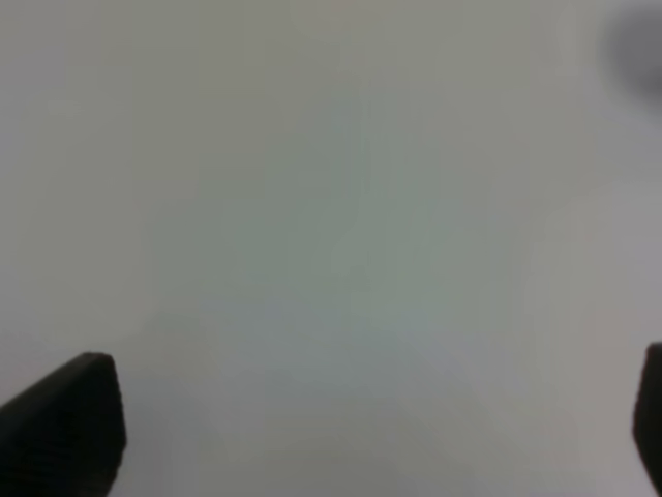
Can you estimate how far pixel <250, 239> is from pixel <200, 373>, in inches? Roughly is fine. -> Approximately 2in
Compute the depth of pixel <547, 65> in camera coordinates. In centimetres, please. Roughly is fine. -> Approximately 30cm
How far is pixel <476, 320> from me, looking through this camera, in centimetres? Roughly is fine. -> Approximately 25cm
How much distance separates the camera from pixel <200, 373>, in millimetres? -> Approximately 246mm
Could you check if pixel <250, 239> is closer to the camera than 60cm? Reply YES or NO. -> YES
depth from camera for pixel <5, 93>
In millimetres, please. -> Approximately 297mm
